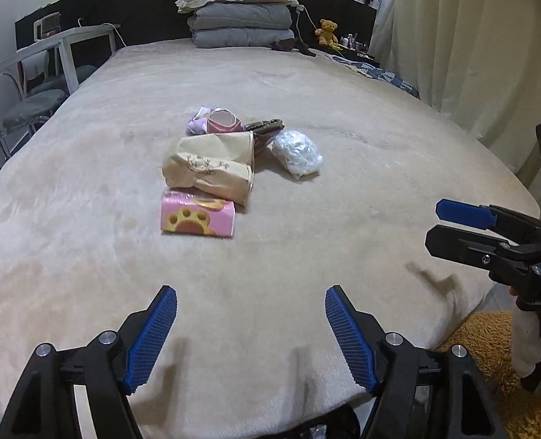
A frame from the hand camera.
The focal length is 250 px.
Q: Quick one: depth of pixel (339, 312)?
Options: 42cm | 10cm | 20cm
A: 10cm
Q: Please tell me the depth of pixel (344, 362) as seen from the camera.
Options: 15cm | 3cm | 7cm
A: 15cm
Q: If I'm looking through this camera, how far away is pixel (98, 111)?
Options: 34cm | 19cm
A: 34cm
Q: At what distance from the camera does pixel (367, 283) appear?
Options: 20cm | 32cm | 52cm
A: 20cm
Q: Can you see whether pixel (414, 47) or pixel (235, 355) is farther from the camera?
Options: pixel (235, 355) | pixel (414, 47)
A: pixel (414, 47)
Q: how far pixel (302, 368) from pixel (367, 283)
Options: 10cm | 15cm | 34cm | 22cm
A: 10cm
